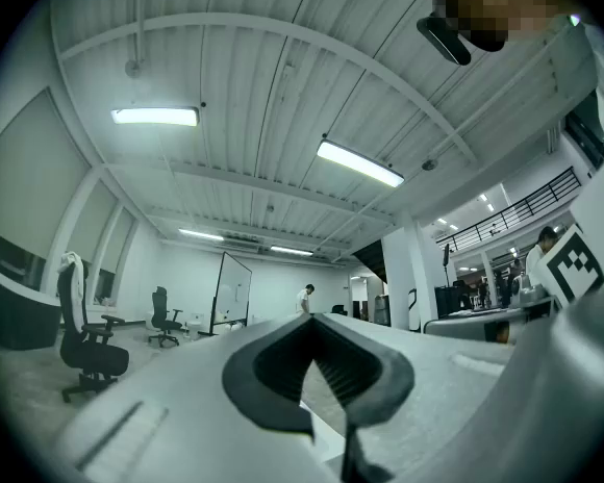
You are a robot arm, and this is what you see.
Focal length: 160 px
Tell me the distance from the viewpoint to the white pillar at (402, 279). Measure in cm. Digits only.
291.2
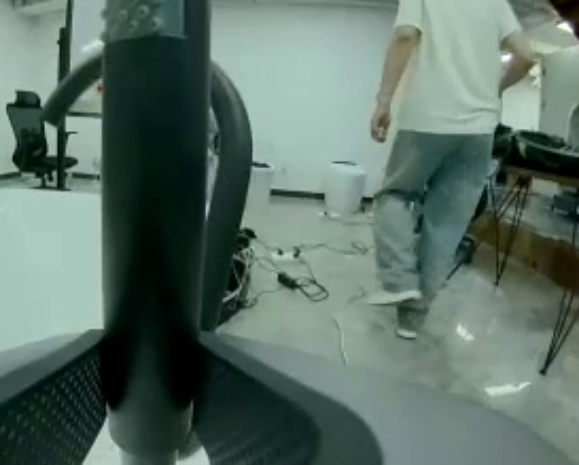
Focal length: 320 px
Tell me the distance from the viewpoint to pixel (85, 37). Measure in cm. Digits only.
84.3
